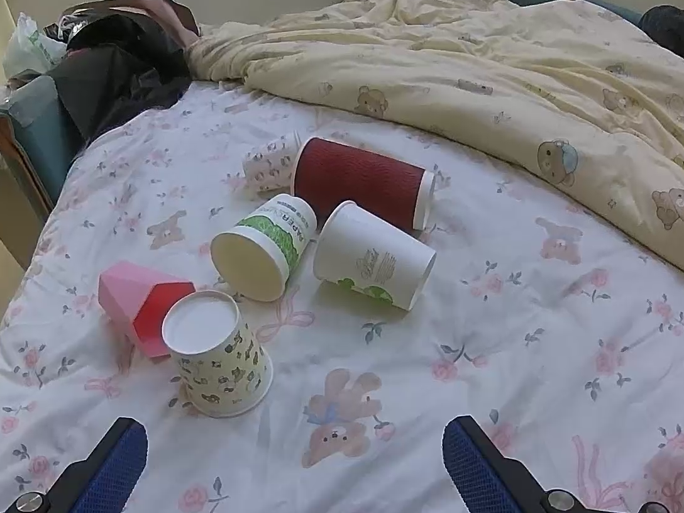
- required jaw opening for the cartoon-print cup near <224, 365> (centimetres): 5
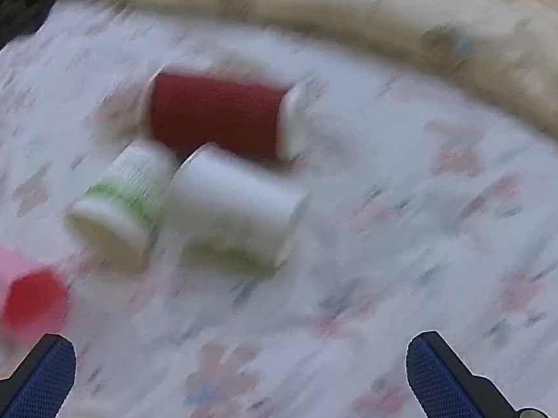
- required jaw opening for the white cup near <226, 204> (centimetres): 9
